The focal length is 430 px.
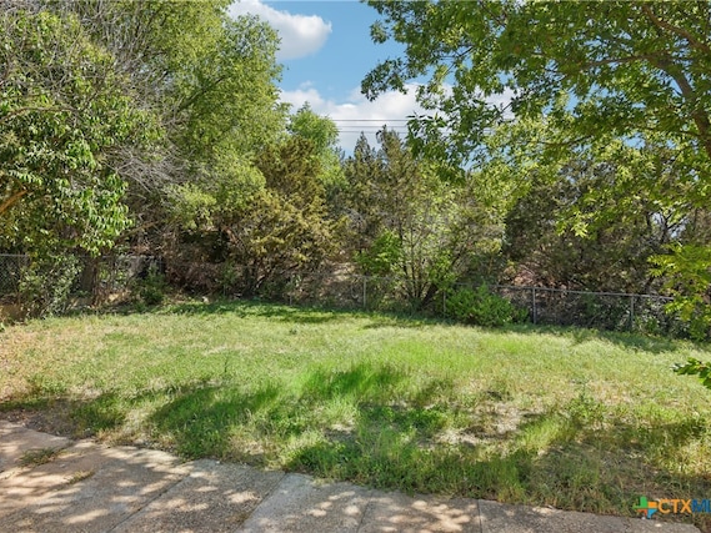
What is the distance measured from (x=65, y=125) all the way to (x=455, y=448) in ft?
14.8

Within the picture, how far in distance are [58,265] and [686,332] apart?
47.0ft

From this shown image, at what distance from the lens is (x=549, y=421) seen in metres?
3.96

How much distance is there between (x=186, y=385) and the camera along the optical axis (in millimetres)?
4702

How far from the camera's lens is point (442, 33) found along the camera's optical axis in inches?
137

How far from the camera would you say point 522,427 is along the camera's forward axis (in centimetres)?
386

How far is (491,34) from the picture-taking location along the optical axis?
3.41 m

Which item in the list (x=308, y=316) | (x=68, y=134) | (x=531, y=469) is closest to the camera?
(x=531, y=469)

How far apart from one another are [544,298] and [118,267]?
11.2 metres

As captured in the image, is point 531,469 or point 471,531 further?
point 531,469

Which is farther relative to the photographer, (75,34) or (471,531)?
(75,34)

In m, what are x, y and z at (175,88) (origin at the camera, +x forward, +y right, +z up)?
(9.50, -4.00, 3.96)

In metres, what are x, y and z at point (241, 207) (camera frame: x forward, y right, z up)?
(11.91, -3.16, 1.62)

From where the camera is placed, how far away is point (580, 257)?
11333mm

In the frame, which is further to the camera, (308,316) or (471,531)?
(308,316)

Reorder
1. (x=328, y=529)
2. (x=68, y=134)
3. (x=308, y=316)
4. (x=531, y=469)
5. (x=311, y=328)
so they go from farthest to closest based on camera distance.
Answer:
1. (x=308, y=316)
2. (x=311, y=328)
3. (x=68, y=134)
4. (x=531, y=469)
5. (x=328, y=529)

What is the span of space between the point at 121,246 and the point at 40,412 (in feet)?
26.7

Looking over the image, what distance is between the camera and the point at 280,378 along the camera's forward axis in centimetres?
485

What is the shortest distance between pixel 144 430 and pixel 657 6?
4.80 m

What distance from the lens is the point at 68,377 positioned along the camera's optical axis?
4945mm

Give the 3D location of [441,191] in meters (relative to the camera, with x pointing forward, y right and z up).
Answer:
(10.71, 2.11, 1.84)

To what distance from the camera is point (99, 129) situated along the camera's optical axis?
4385 millimetres

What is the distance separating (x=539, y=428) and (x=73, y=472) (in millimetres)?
3577
